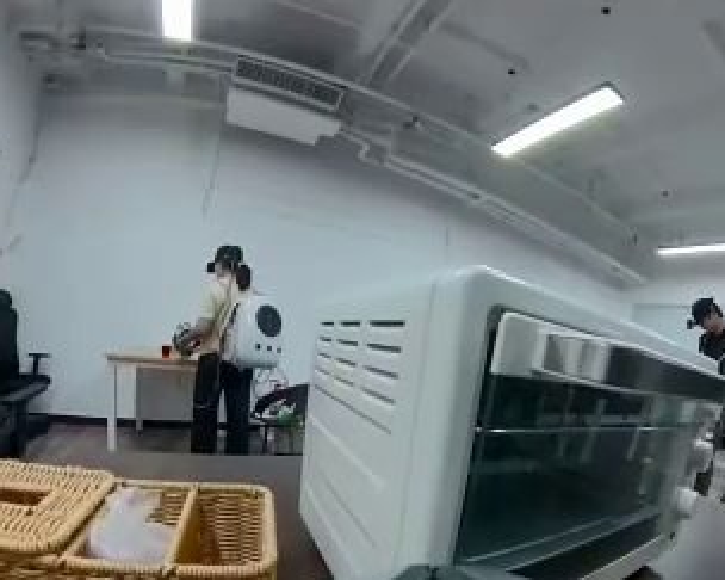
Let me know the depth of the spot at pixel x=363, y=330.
approximately 25.6 centimeters

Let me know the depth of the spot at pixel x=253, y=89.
approximately 303.9 centimeters

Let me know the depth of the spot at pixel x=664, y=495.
approximately 26.8 centimeters

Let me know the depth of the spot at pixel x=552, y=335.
approximately 16.2 centimeters

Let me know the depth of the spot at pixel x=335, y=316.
approximately 32.4 centimeters

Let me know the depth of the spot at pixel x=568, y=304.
approximately 19.1 centimeters

